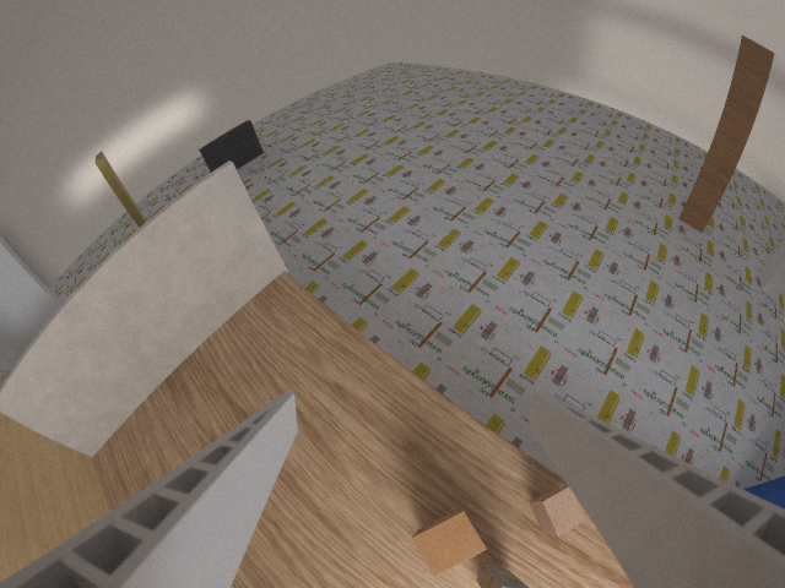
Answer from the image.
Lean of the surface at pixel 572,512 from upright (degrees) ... 90
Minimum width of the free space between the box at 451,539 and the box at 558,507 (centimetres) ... 11.1
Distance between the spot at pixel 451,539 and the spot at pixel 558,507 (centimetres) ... 18.8
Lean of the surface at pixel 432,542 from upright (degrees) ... 90
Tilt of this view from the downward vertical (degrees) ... 38
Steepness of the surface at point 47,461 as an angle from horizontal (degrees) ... 90
